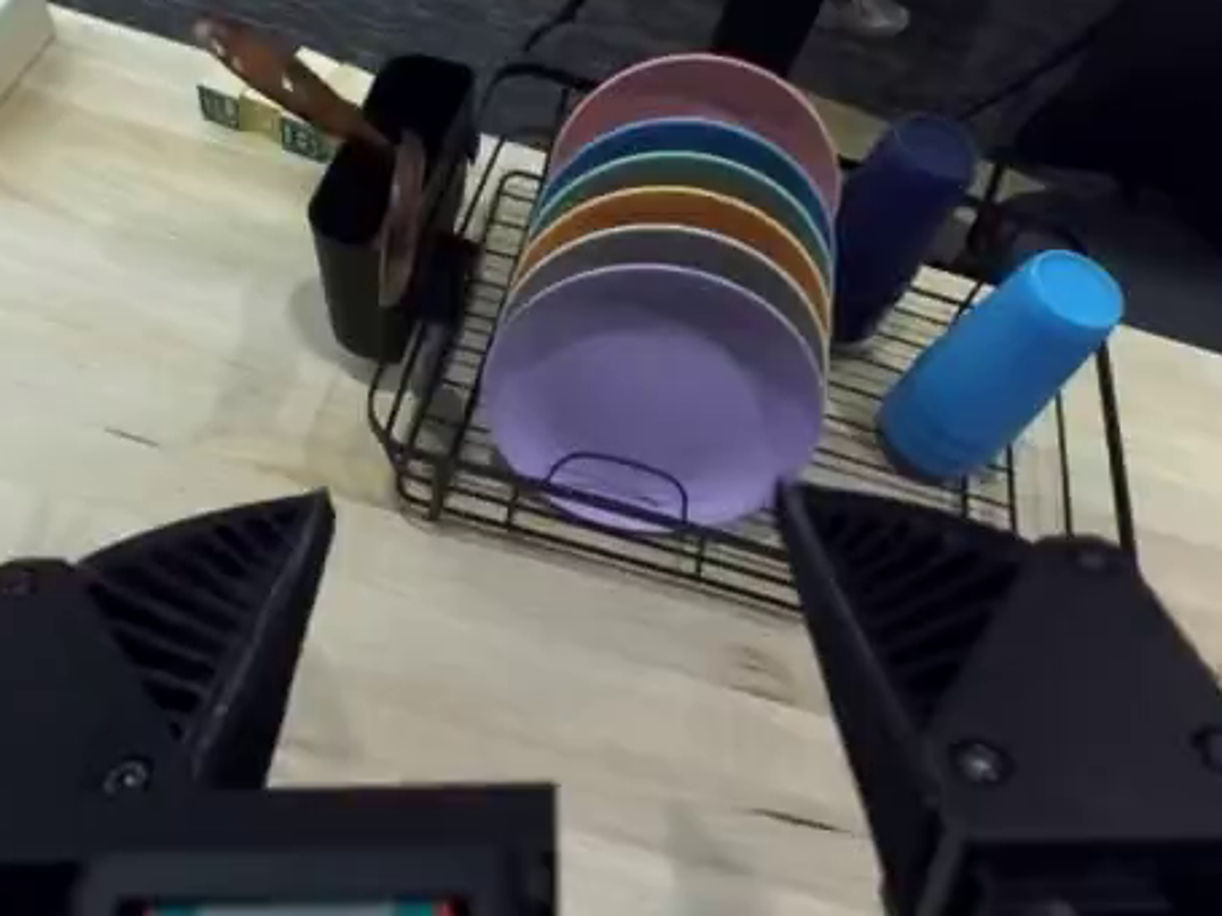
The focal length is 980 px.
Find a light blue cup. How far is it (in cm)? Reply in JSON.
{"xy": [987, 377], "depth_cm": 54.4}
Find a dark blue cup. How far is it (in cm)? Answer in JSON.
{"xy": [909, 186], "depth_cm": 55.3}
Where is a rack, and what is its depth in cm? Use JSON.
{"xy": [460, 484], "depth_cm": 56.3}
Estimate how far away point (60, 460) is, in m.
0.529
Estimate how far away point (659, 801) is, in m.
0.489
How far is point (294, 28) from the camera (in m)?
2.075
